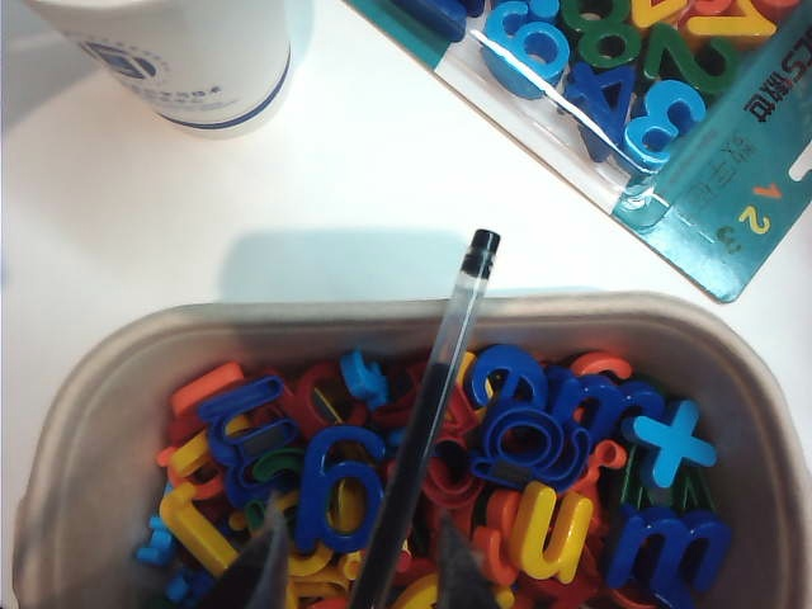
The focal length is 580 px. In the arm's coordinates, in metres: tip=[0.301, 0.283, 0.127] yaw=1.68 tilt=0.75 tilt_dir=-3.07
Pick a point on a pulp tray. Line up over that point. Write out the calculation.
Pulp tray: pixel (103, 382)
Going straight down, the gripper lands at: (375, 487)
Offset right in the picture ~ -0.068 m
Offset up in the picture ~ 0.026 m
Picture right, in the arm's axes = (cos(yaw), sin(yaw)) = (cos(1.68), sin(1.68)) = (-0.109, 0.994)
Picture up, in the arm's axes = (-sin(yaw), cos(yaw)) = (-0.994, -0.109)
Move = offset right * picture right + offset up * picture up = -0.068 * (-0.109, 0.994) + 0.026 * (-0.994, -0.109) = (-0.018, -0.070) m
Goal = tip + move = (0.301, 0.283) + (-0.018, -0.070) = (0.283, 0.213) m
Distance to move = sqrt((-0.018)**2 + (-0.070)**2) = 0.072 m
Lined up to begin with (within 0.02 m)? 0.072 >= 0.02, so no
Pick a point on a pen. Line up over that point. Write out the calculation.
Pen: pixel (425, 425)
Going straight down, the gripper lands at: (375, 487)
Offset right in the picture ~ 0.013 m
Offset up in the picture ~ 0.016 m
Picture right, in the arm's axes = (cos(yaw), sin(yaw)) = (cos(1.68), sin(1.68)) = (-0.109, 0.994)
Picture up, in the arm's axes = (-sin(yaw), cos(yaw)) = (-0.994, -0.109)
Move = offset right * picture right + offset up * picture up = 0.013 * (-0.109, 0.994) + 0.016 * (-0.994, -0.109) = (-0.017, 0.011) m
Goal = tip + move = (0.301, 0.283) + (-0.017, 0.011) = (0.284, 0.294) m
Distance to move = sqrt((-0.017)**2 + 0.011**2) = 0.02025 m
Lined up to begin with (within 0.02 m)? 0.02025 >= 0.02, so no
